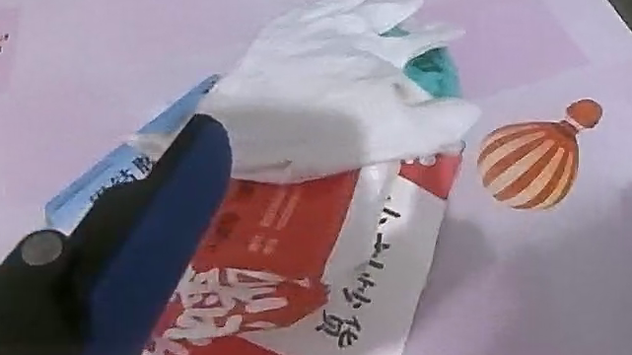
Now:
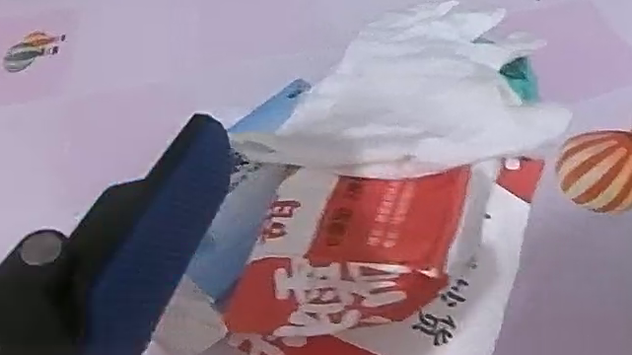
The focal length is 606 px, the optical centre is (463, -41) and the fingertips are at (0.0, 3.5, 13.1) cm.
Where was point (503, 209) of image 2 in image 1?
[415, 207]
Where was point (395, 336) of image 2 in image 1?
[297, 338]
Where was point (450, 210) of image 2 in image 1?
[330, 217]
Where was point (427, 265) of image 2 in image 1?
[301, 274]
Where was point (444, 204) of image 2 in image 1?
[324, 210]
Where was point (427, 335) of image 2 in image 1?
[331, 337]
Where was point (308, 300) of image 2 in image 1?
[192, 304]
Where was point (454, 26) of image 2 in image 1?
[363, 18]
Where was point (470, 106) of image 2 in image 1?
[363, 106]
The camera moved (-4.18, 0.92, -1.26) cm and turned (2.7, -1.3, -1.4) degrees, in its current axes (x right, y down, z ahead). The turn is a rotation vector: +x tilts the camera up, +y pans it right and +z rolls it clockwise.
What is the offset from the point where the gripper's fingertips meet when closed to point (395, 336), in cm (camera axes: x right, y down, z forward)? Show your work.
Match in image 1: (297, 338)
Lens distortion: too large to triangulate
Estimated depth ~ 22.9 cm
Right of the camera ~ -3.0 cm
Down from the camera ~ 16.6 cm
Offset = (right, down, depth) - fingertips = (-3.0, 16.6, 22.9) - (0.0, 3.5, 13.1) = (-3.0, 13.1, 9.8) cm
Is that point where the fingertips would close? no
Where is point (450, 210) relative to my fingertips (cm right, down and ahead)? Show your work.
Match in image 1: (330, 217)
Lens distortion: too large to triangulate
Estimated depth ~ 22.1 cm
Right of the camera ~ -0.5 cm
Down from the camera ~ 9.7 cm
Offset = (right, down, depth) - fingertips = (-0.5, 9.7, 22.1) - (0.0, 3.5, 13.1) = (-0.5, 6.2, 9.0) cm
Is that point where the fingertips would close? no
